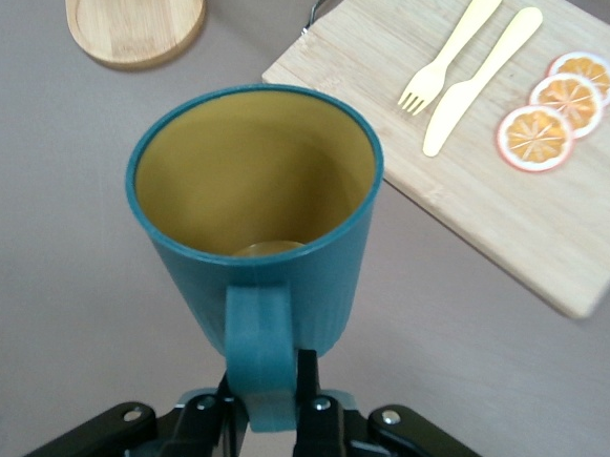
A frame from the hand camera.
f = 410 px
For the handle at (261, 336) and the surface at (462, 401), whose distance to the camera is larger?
The surface at (462, 401).
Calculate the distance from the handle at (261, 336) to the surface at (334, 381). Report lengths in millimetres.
226 millimetres.
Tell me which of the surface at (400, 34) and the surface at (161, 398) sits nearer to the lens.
The surface at (161, 398).
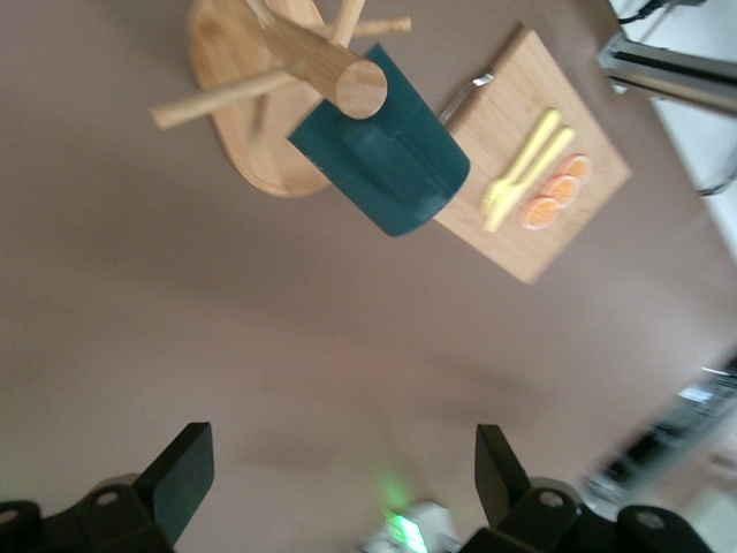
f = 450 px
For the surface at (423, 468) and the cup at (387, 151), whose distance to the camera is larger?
The surface at (423, 468).
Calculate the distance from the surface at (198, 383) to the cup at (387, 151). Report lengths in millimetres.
514 millimetres.
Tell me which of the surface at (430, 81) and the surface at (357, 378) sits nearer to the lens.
The surface at (430, 81).
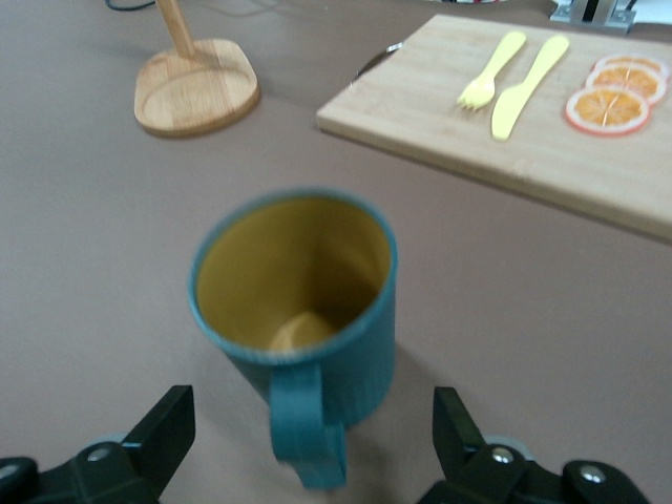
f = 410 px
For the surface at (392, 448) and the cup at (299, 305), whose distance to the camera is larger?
The cup at (299, 305).
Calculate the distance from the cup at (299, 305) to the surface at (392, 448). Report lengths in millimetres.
91 millimetres.
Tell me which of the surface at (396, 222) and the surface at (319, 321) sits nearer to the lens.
The surface at (319, 321).
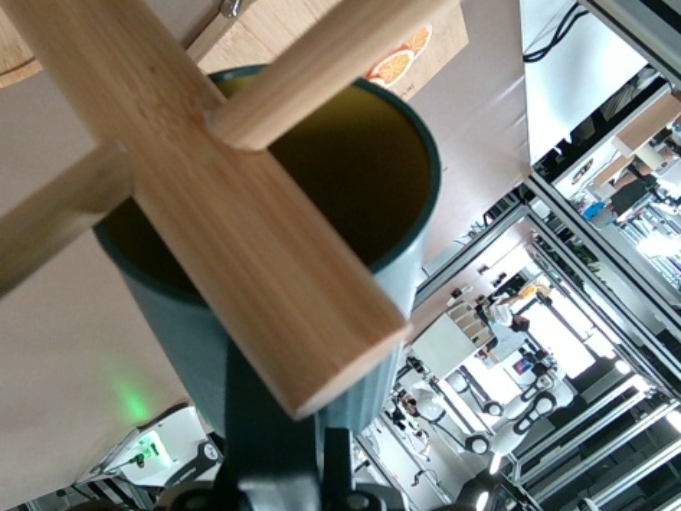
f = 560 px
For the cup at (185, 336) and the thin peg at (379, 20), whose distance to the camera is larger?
The cup.
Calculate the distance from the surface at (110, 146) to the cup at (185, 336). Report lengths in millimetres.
42 millimetres.
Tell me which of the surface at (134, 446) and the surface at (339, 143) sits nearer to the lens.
The surface at (339, 143).
